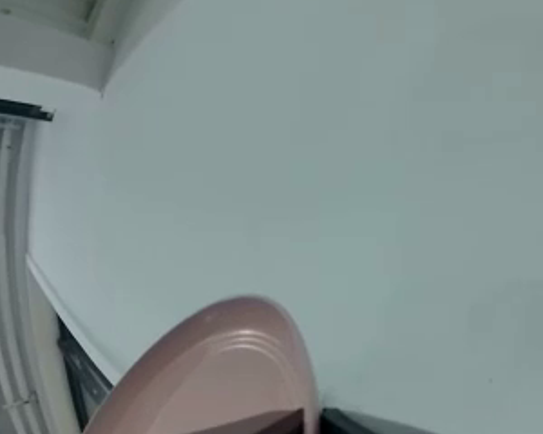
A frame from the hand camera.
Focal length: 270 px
Prompt: Need depth of the spot at column 216, row 176 from the camera. Use inches. Number only.
Response: 24.0

Prompt: Tell me how far into the scene the spot at column 531, row 178 sits, measured from the camera. Use inches. Number only.
Response: 10.3

Prompt: I'd like the distance from the camera to the spot at column 433, row 355. Use inches. Number only.
Response: 12.1

